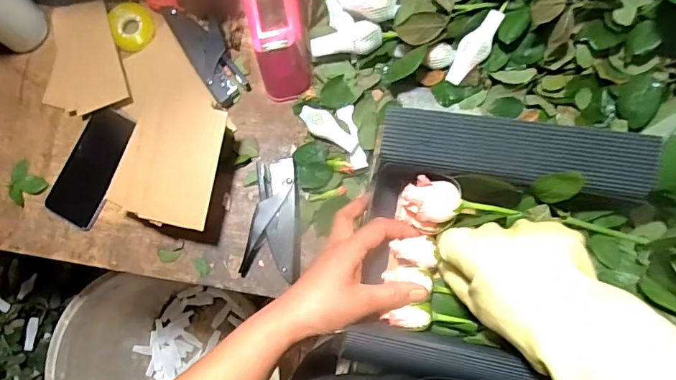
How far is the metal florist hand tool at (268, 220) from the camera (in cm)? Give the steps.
Edge pixels: (292, 157), (275, 265)
True span parallel to the image plane ≈ 13.7 cm
Apparent span = √((292 − 275)² + (265 − 157)²) = 109 px
Focal length ≈ 450 px
Depth = focal length × true span / apparent span = 450 × 13.7 / 109 = 56.6 cm
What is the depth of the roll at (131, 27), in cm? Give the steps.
Edge pixels: (131, 2), (131, 53)
True span parallel to the image plane ≈ 6.9 cm
Apparent span = 53 − 2 = 51 px
Depth = focal length × true span / apparent span = 450 × 6.9 / 51 = 60.9 cm
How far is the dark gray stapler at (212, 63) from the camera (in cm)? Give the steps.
Edge pixels: (169, 7), (229, 107)
True span parallel to the image plane ≈ 15.2 cm
Apparent span = √((229 − 169)² + (107 − 7)²) = 117 px
Depth = focal length × true span / apparent span = 450 × 15.2 / 117 = 58.5 cm
